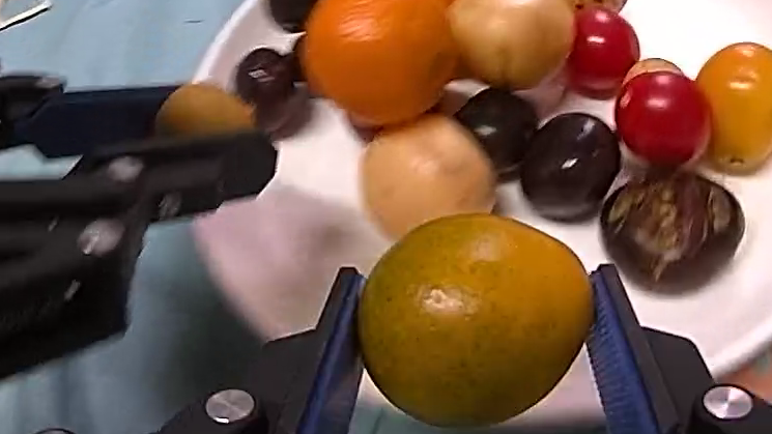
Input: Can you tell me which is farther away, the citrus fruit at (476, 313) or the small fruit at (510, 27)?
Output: The small fruit
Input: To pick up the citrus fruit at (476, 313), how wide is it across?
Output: ~0.037 m
